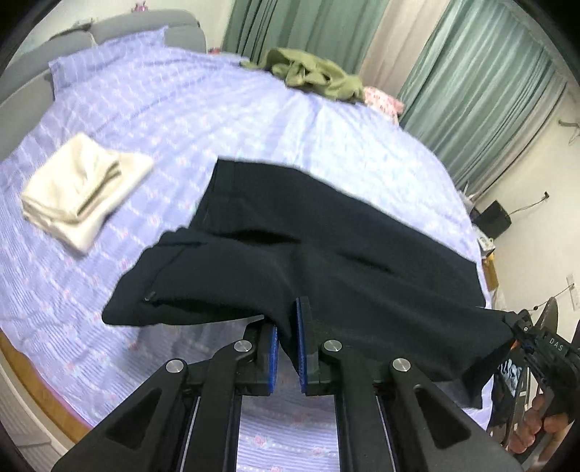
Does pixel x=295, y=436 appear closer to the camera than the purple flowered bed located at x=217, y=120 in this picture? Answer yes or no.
yes
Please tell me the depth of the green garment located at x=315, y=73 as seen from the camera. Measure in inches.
roughly 36in
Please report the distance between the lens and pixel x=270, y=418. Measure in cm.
roughly 24cm
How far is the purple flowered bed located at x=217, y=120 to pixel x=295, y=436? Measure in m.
roughly 0.74m
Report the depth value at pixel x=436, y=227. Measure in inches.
roughly 25in
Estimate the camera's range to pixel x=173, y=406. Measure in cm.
roughly 5cm
